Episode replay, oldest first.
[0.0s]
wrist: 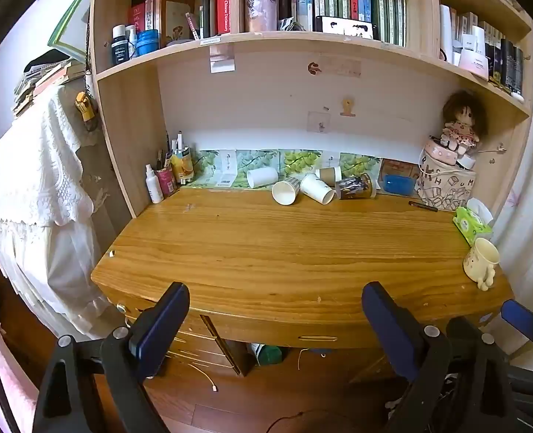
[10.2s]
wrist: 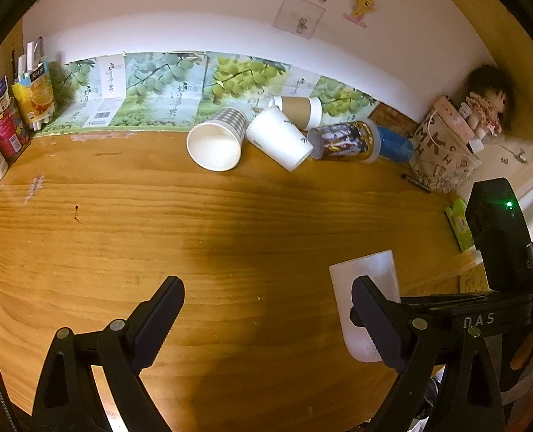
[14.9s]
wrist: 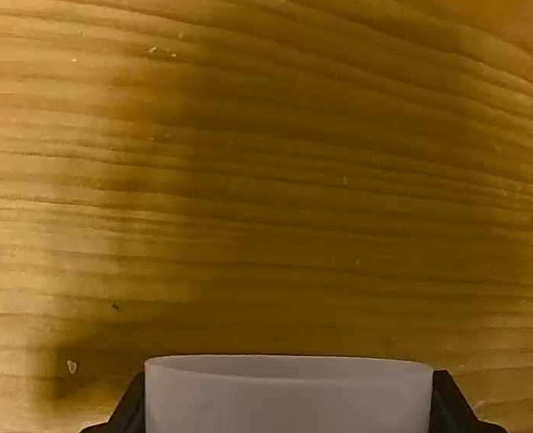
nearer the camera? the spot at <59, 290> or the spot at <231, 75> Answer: spot at <59, 290>
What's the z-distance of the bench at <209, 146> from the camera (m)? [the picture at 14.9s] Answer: 0.141
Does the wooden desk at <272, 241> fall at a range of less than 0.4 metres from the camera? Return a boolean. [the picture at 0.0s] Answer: false
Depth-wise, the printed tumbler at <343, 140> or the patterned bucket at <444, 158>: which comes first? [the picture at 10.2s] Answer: printed tumbler
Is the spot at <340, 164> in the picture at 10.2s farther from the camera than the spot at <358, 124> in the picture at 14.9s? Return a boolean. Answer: true
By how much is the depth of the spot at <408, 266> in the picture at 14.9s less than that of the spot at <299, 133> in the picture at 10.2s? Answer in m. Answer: 0.139
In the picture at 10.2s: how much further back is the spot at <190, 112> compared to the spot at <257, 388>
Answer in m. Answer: 0.166
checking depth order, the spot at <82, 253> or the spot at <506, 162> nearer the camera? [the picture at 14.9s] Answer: spot at <82, 253>
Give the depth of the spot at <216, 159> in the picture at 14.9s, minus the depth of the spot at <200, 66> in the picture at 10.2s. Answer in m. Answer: -0.166
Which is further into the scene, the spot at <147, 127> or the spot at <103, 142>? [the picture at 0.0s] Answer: spot at <147, 127>
